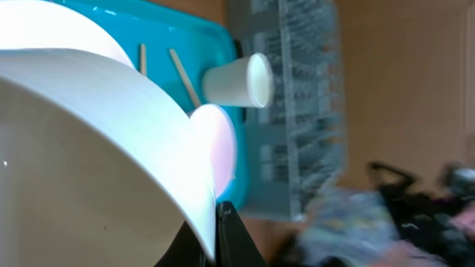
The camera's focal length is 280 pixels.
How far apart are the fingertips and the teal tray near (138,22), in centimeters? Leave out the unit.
27.2
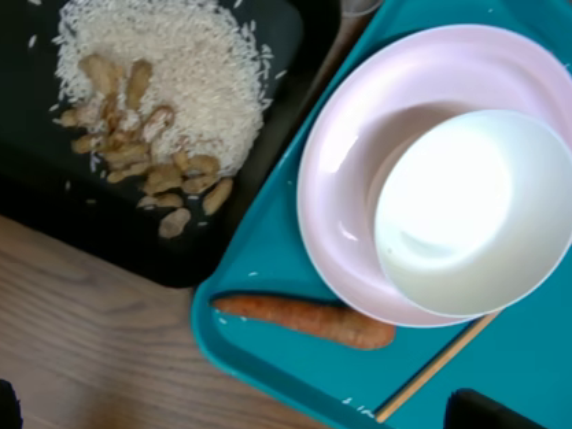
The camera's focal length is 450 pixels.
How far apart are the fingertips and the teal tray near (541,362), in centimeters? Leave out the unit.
34.6
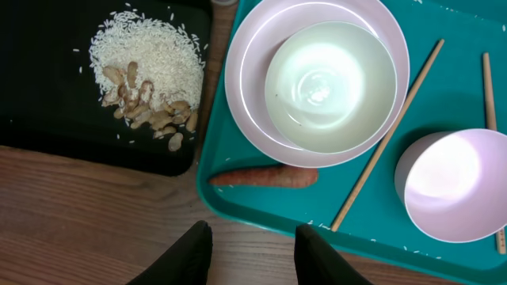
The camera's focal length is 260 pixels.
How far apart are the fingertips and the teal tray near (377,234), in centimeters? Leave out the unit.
28.3
